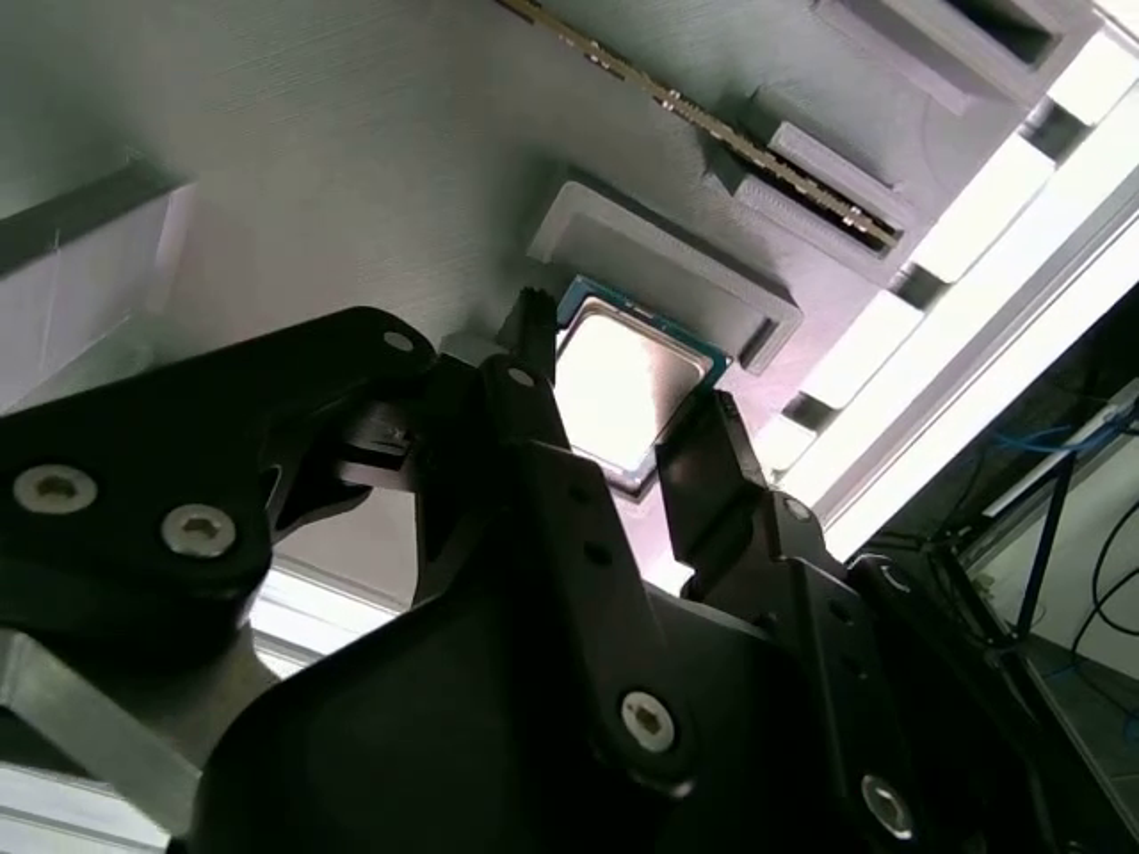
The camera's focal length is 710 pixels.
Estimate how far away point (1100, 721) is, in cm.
143.3
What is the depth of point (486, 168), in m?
0.145
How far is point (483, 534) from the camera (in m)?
0.091
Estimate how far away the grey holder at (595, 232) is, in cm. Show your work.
Actual size ≈ 5.7 cm
Opposite edges: (549, 212), (788, 337)
Size in the image = sqrt((788 - 549)^2 + (337 - 212)^2) = 270 px
Distance from the camera = focal length * actual size / size in the image = 710 * 5.7 / 270 = 15.0 cm
